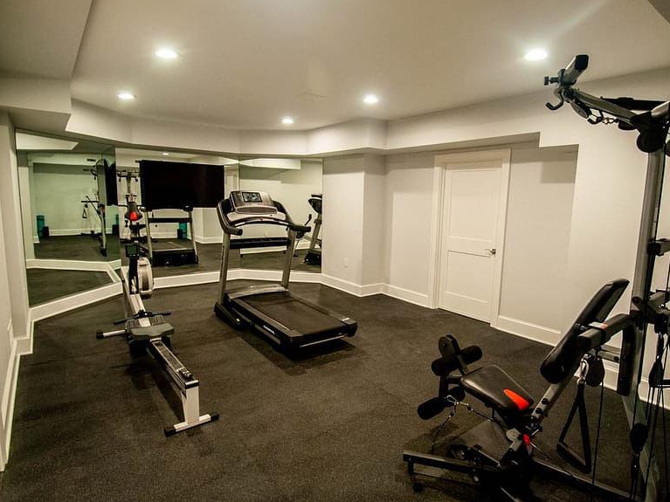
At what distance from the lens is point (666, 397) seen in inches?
106

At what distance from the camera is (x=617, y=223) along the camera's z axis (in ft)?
9.30

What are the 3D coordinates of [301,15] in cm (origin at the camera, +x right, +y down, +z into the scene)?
(-18, -133, 206)

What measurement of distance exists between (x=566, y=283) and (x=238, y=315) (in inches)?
134

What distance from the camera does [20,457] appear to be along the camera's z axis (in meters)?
2.25

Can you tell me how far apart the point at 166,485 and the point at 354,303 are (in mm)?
3505

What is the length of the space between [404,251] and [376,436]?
133 inches

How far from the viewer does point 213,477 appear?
2.06 metres

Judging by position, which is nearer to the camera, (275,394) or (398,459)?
(398,459)

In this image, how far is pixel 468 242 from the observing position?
4.58 meters

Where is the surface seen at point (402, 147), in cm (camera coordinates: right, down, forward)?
(90, -137, 474)

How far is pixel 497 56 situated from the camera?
8.10 ft

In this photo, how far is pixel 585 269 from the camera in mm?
3053

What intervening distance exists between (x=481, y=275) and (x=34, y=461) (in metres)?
4.24

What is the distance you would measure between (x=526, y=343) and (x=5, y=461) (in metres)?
4.17

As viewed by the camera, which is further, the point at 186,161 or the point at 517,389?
the point at 186,161

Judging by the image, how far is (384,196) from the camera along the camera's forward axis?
5.63m

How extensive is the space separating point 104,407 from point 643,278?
10.9ft

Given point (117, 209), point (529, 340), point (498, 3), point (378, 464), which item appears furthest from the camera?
point (117, 209)

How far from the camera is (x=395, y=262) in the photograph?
219 inches

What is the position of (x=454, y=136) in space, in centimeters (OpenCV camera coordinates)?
(137, -130, 405)

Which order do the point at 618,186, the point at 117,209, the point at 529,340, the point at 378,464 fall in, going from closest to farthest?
the point at 378,464, the point at 618,186, the point at 529,340, the point at 117,209

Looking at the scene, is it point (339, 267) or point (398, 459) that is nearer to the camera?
point (398, 459)
